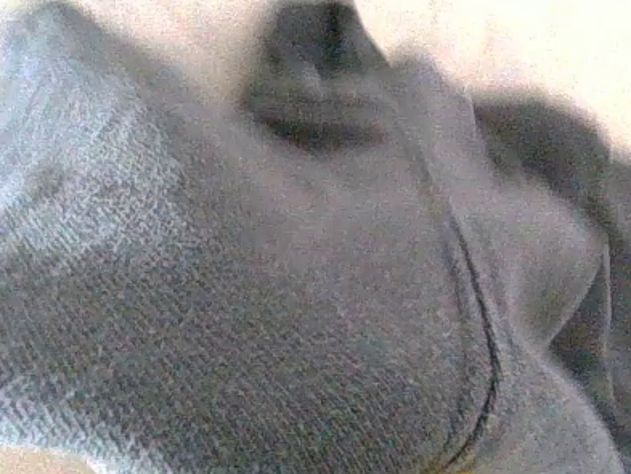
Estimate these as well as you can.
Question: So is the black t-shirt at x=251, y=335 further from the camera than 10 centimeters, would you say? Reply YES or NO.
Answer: NO

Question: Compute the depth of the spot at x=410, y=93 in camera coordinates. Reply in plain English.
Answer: In camera coordinates, the spot at x=410, y=93 has a depth of 24.2 centimeters.

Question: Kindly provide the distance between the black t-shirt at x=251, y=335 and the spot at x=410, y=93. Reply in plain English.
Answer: The vector from the black t-shirt at x=251, y=335 to the spot at x=410, y=93 has a length of 18.9 centimeters.

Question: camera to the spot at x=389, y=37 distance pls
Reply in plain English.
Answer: Looking through the camera, the spot at x=389, y=37 is about 25.7 centimeters away.

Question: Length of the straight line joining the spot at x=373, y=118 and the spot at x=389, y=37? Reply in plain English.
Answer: The vector from the spot at x=373, y=118 to the spot at x=389, y=37 has a length of 5.8 centimeters.

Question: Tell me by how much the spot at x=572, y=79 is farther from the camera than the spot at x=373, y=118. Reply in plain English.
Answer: The depth gap between the spot at x=373, y=118 and the farther spot at x=572, y=79 is 9.3 centimeters.

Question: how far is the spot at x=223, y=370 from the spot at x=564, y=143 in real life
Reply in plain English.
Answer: The actual distance between the spot at x=564, y=143 and the spot at x=223, y=370 is close to 26.8 centimeters.

